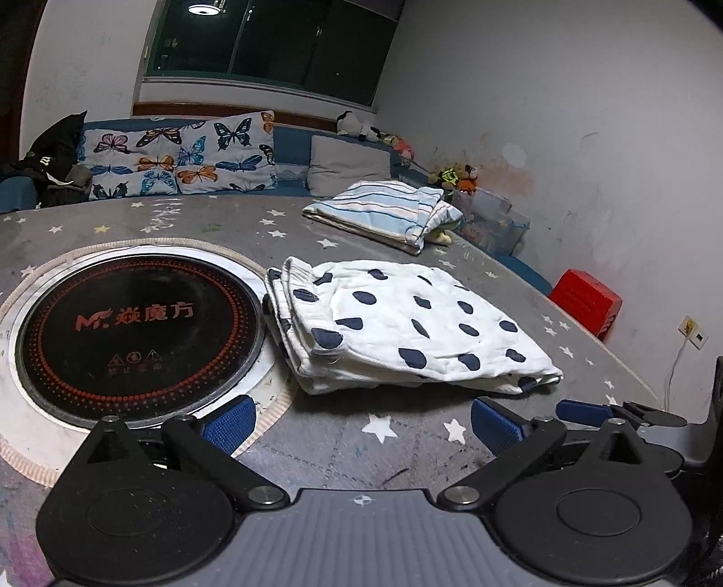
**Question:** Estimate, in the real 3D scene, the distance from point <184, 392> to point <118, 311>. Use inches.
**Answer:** 4.6 in

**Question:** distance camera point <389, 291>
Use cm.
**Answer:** 29.8 cm

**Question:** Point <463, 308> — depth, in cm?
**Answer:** 34.0 cm

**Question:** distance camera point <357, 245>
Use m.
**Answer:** 0.475 m

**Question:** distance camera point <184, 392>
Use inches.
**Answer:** 7.8 in

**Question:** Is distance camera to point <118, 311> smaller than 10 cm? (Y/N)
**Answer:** N

